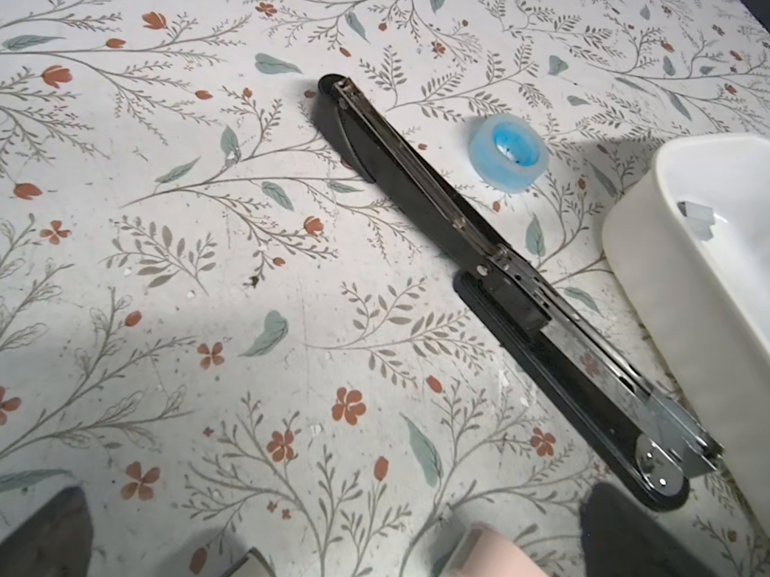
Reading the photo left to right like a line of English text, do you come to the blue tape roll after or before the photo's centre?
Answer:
After
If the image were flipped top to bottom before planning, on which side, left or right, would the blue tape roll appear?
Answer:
Right
